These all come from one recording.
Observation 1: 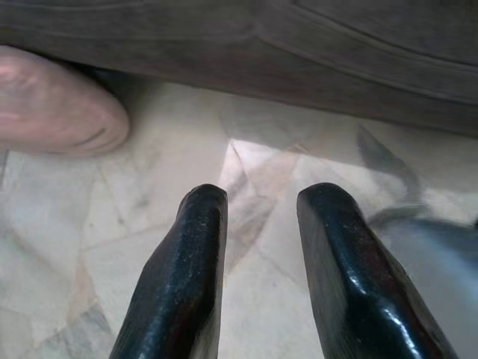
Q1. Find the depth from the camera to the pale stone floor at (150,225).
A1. Approximately 70.0 cm.

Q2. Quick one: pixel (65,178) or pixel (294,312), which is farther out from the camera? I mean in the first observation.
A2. It would be pixel (65,178).

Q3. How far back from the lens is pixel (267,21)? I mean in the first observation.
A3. Somewhere near 26.0 cm.

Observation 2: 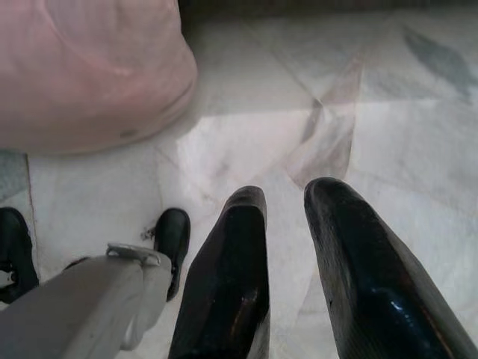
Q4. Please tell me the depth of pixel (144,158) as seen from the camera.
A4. Around 64.8 cm.

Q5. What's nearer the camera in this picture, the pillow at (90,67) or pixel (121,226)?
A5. The nearer one is the pillow at (90,67).

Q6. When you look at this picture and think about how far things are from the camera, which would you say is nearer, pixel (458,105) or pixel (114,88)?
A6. It's pixel (114,88).

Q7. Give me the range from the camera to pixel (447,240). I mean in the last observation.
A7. 71.3 cm from the camera.

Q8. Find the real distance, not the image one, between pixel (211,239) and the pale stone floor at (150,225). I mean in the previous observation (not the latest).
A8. My estimate is 67.3 cm.

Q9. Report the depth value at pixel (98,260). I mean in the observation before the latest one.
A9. About 73.0 cm from the camera.

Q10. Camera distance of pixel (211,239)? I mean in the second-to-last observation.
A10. About 6.7 cm.

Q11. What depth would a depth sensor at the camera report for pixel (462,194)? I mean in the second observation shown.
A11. It's about 72.1 cm away.

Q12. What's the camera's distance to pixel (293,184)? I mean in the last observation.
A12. Its depth is about 68.0 cm.

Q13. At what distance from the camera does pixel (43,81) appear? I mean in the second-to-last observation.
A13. I'd say 41.8 cm.

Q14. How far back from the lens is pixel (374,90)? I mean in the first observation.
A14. I'd say 29.0 cm.

